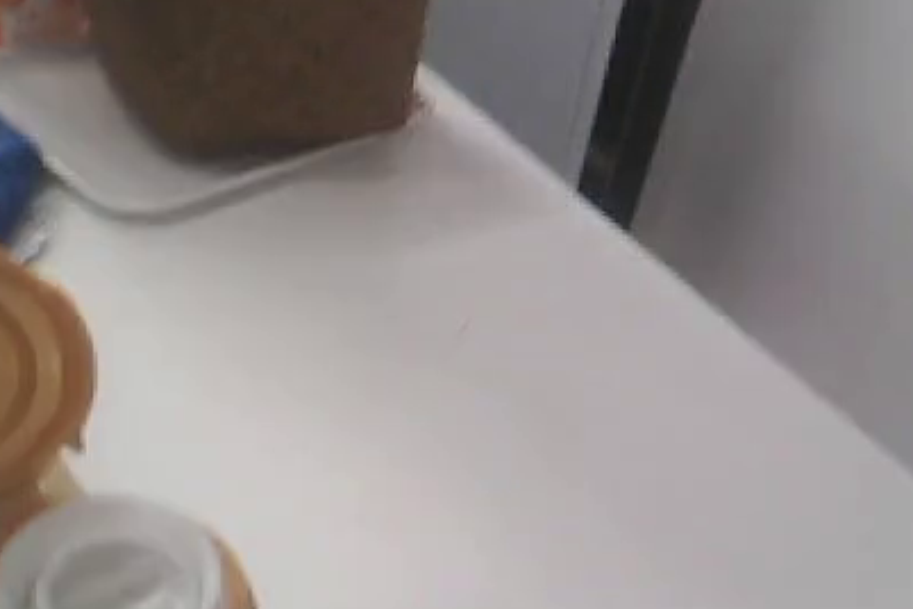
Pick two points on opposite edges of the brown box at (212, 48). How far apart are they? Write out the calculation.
True span: about 18.9 cm
Edges: (94, 48), (421, 48)
Span in the image = 421 - 94 = 327 px
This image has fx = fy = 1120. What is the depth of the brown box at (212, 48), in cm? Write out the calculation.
Depth = focal length * true span / span in the image = 1120 * 18.9 / 327 = 64.7 cm
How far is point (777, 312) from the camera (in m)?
1.215
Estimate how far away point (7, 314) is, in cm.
16.1
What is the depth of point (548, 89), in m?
1.170
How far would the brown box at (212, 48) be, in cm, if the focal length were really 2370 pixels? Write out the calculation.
Depth = focal length * true span / span in the image = 2370 * 18.9 / 327 = 137.0 cm
